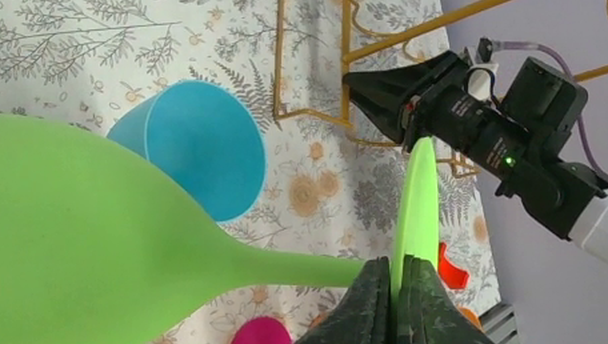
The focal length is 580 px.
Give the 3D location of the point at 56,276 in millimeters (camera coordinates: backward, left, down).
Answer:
(-150, 59, 26)

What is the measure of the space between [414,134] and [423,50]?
0.933 feet

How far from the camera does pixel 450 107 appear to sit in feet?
1.874

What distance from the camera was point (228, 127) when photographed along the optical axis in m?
0.385

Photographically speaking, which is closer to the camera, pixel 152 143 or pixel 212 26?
pixel 152 143

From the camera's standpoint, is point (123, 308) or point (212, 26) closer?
point (123, 308)

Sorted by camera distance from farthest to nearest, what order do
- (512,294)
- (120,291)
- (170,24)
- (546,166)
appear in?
(512,294) > (170,24) > (546,166) > (120,291)

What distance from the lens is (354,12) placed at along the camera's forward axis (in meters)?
0.731

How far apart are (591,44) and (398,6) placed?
0.279 m

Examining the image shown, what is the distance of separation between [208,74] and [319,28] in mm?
174

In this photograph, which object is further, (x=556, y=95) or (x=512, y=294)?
(x=512, y=294)

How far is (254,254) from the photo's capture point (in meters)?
0.161

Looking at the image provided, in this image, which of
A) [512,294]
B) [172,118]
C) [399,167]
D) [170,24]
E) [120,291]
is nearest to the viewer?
[120,291]

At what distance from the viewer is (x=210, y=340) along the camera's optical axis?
0.521 meters

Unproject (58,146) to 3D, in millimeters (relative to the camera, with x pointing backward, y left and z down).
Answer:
(-167, 64, -7)

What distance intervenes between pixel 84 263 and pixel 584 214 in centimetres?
44.7

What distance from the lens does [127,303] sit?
0.154 meters

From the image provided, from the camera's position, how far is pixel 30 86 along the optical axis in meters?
0.460

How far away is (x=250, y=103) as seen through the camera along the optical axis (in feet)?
1.960

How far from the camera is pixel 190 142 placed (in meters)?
0.396

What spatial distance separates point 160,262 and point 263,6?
20.25 inches

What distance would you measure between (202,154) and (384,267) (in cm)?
28.2

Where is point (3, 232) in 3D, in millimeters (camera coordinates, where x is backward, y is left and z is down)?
(-151, 71, 15)
